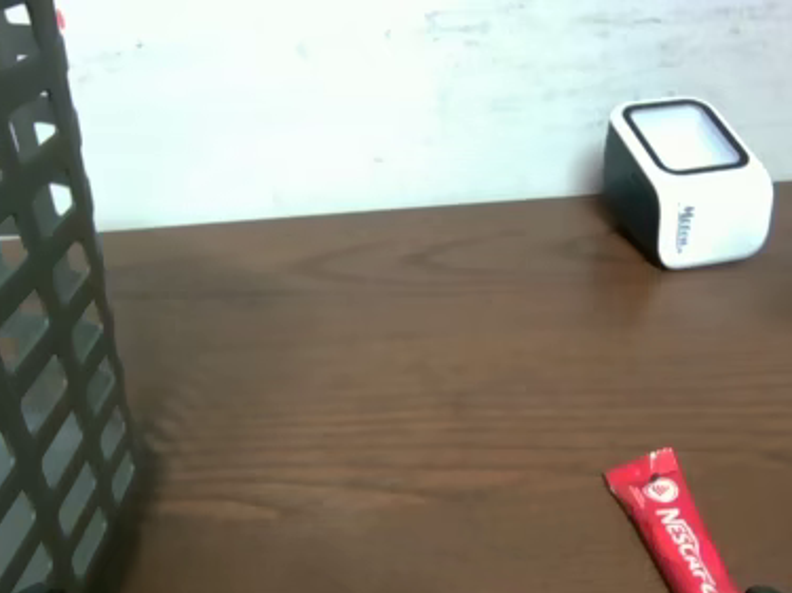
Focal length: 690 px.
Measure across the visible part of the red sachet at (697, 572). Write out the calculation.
Real size ≈ 2.3 cm
Endpoints: (669, 588), (719, 560)
Size in pixels = √((719 − 669)² + (588 − 560)²) = 57 px
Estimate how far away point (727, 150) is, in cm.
47.7
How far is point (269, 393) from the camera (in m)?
0.397
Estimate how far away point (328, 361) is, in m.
0.420
